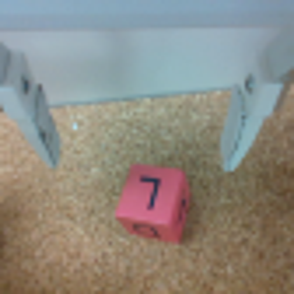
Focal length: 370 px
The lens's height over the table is 23.2cm.
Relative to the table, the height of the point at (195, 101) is 0.0cm.
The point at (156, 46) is 5.0cm above the table.
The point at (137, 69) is 3.0cm above the table.
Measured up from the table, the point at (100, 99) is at 0.0cm.
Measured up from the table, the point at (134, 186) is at 3.6cm.
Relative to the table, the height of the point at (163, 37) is 5.6cm.
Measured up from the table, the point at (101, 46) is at 5.5cm.
